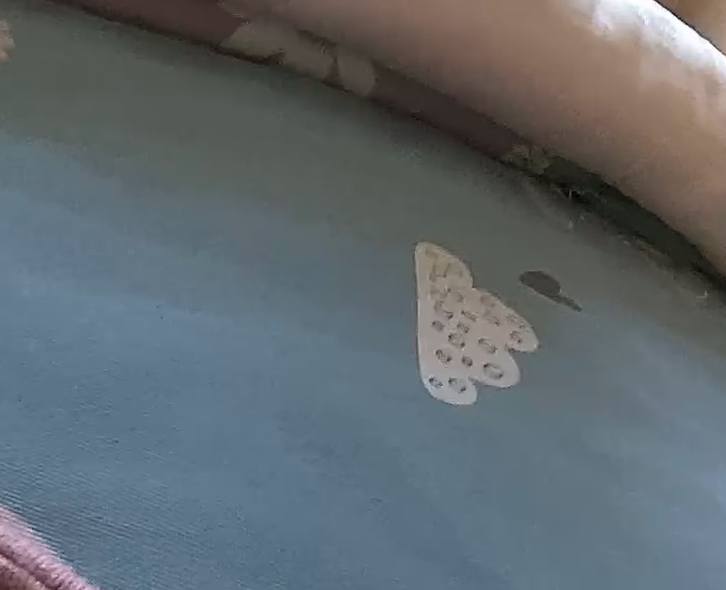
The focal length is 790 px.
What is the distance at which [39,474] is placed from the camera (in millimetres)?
204

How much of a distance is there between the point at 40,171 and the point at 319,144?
0.201 metres

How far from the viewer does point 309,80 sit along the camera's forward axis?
0.626 m

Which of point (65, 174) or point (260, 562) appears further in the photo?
point (65, 174)

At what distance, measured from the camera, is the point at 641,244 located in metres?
0.640

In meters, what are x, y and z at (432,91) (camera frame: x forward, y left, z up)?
(0.628, -0.061, 0.163)

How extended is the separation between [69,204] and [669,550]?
0.296 m

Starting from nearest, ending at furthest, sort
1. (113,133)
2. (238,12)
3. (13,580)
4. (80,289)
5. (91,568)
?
(13,580) < (91,568) < (80,289) < (113,133) < (238,12)

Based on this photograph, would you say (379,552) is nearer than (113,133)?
Yes

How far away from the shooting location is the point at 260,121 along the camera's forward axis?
1.649 ft

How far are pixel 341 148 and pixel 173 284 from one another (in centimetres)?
23.4

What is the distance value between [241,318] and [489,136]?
394mm

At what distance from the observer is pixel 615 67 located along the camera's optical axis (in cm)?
60.4

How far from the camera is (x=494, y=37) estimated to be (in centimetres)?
58.9

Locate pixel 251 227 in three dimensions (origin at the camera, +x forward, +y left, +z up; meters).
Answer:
(0.373, 0.051, 0.032)

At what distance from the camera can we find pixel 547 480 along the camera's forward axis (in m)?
0.307

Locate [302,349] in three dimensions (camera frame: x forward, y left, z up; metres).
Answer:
(0.306, 0.023, -0.021)

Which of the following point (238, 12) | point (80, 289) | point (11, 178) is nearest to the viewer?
point (80, 289)

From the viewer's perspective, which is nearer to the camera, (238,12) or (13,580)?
(13,580)

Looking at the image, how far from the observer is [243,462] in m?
0.242

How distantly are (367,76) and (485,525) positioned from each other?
1.448 ft

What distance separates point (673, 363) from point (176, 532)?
0.359 meters

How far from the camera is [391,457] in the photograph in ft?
0.903
